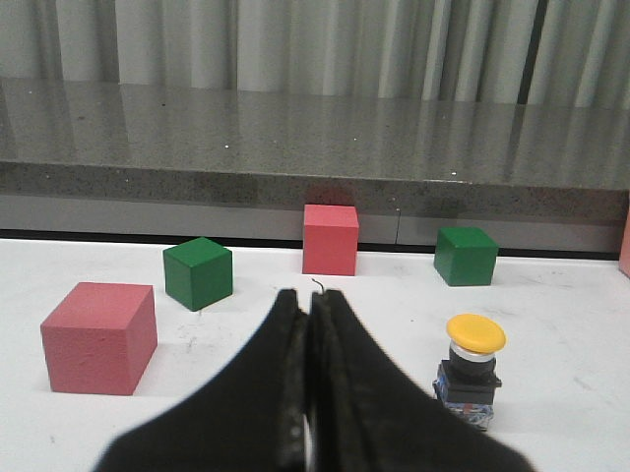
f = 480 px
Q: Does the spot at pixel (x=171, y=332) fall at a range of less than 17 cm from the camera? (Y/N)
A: N
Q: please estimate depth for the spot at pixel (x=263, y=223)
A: 58.9 cm
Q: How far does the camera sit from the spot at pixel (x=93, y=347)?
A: 34.0 cm
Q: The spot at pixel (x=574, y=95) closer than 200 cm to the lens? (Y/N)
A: Y
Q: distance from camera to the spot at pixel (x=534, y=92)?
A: 115.5 cm
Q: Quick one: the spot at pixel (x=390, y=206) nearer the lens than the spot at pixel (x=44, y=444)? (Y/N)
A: N
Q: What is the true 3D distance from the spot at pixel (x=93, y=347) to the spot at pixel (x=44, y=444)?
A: 6.5 cm
